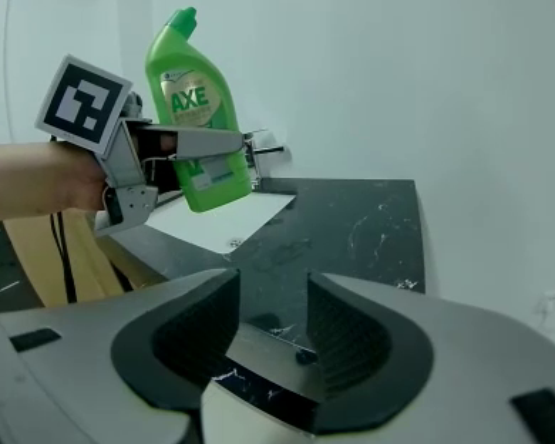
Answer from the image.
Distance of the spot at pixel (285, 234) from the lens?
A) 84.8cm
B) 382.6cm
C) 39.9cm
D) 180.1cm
C) 39.9cm
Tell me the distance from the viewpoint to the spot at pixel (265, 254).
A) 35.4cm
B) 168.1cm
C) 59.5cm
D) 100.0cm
A) 35.4cm
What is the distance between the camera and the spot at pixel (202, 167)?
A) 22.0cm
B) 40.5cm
A) 22.0cm
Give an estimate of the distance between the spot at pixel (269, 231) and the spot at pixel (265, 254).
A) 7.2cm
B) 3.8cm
A) 7.2cm
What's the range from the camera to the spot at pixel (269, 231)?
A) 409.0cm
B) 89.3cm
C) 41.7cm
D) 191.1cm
C) 41.7cm
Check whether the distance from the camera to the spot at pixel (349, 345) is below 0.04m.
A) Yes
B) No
B) No
